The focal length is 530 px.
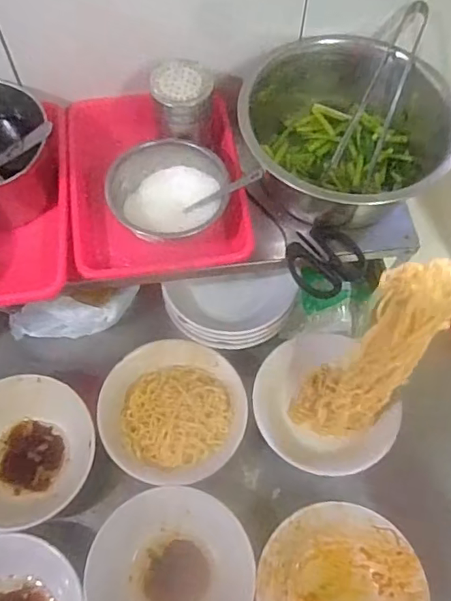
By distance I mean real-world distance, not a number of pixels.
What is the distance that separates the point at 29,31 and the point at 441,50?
1.444 feet

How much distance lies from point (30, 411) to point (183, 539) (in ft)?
0.723

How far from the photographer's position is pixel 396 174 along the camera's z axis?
578mm

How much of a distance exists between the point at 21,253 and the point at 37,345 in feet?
0.607

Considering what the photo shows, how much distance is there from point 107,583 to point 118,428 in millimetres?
151

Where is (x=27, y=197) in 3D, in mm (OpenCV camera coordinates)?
(-204, -104, 546)

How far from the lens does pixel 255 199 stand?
1.931ft

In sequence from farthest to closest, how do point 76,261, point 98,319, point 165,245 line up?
point 98,319 → point 165,245 → point 76,261

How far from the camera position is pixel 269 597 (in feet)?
1.633

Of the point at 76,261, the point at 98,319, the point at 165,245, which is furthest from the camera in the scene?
the point at 98,319

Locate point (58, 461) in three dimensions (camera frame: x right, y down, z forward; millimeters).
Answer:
(-184, 178, 577)

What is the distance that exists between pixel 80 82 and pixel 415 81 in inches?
13.74

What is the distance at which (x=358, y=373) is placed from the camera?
0.508 metres

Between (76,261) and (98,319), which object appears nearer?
(76,261)

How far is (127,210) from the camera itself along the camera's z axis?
1.776ft

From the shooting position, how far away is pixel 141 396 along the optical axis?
582 millimetres

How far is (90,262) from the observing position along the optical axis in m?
0.512

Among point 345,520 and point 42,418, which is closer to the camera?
point 345,520

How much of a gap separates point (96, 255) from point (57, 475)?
0.247 m

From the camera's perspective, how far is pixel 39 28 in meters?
0.516

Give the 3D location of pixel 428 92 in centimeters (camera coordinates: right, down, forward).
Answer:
(20.4, -20.9, 54.8)

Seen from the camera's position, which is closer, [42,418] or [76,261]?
[76,261]

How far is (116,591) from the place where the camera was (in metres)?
0.519
